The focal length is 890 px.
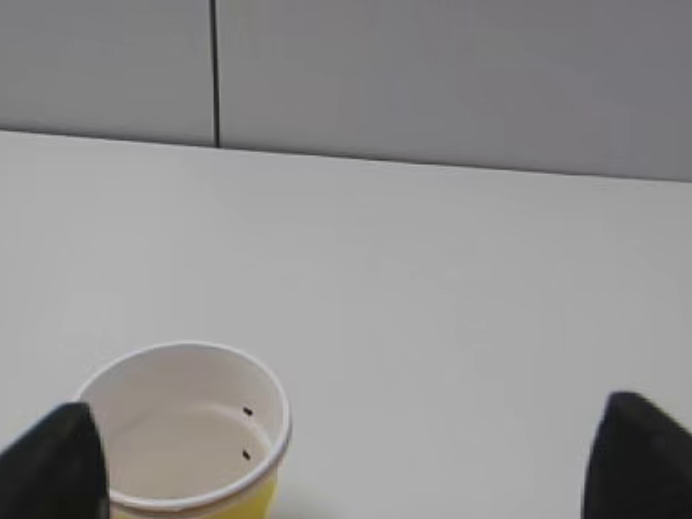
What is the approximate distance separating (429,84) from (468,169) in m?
0.057

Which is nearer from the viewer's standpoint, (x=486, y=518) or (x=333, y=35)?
(x=486, y=518)

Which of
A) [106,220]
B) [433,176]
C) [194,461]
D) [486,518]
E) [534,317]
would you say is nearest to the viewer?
[194,461]

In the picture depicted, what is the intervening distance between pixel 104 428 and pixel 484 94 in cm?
33.0

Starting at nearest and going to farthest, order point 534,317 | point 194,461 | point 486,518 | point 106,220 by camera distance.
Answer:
point 194,461
point 486,518
point 534,317
point 106,220

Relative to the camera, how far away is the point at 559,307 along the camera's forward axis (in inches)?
18.01

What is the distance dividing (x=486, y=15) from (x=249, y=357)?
28.8cm

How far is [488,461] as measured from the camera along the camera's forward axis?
37.8 centimetres

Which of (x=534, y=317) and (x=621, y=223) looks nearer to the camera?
(x=534, y=317)

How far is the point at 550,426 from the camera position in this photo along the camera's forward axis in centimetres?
39.5

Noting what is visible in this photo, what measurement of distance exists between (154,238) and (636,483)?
408 mm

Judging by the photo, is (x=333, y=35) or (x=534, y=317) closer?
(x=534, y=317)

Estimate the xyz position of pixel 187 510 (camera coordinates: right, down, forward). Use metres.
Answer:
(-0.047, 0.074, 0.262)

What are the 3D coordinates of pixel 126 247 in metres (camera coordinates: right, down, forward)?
(-0.116, -0.006, 0.479)

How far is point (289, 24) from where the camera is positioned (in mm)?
521

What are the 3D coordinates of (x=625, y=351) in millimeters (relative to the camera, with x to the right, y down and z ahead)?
(136, 45, 435)

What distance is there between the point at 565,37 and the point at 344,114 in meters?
0.137

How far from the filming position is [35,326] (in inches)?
16.88

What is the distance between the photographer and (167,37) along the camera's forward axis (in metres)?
0.531

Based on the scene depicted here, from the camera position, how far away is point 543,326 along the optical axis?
44.6cm

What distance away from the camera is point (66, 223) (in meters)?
0.492

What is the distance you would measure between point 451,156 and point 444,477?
25.2 centimetres

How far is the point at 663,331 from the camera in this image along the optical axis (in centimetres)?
44.8
